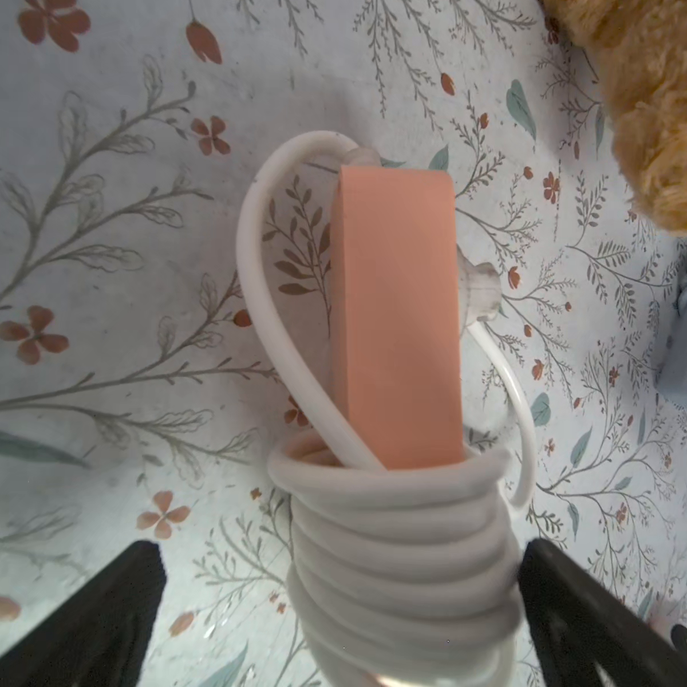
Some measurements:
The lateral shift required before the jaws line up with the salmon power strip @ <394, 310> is 0.012 m to the right.
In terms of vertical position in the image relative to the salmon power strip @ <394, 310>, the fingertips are further down.
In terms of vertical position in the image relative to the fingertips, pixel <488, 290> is further up.
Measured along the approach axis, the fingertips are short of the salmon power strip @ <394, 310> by 0.034 m.
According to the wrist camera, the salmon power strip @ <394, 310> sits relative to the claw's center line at 0.048 m up.
